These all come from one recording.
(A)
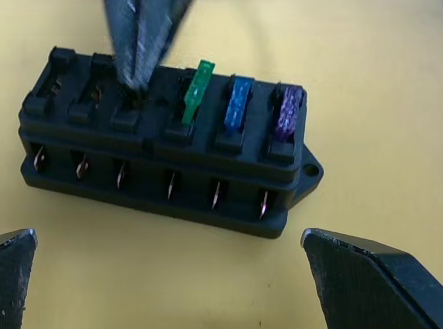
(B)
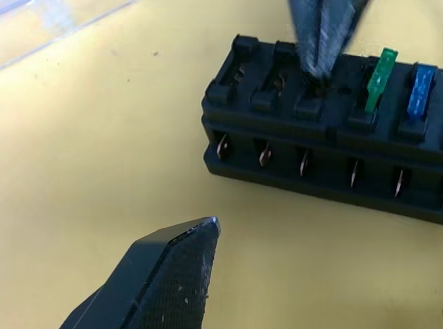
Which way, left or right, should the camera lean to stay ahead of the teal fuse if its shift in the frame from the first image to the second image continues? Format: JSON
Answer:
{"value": "right"}
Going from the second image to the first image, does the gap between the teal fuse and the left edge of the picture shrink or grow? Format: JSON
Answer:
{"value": "shrink"}
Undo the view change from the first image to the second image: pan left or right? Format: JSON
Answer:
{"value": "right"}
